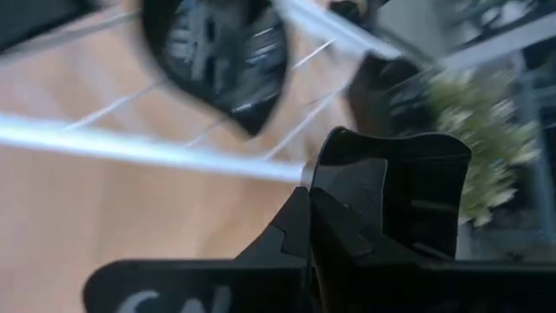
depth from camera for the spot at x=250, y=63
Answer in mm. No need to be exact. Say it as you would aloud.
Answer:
One hundred fifty-eight millimetres
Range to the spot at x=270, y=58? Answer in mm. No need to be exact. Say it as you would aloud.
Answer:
One hundred sixty-five millimetres
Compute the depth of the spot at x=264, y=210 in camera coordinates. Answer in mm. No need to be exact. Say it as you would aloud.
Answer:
Three hundred forty-two millimetres
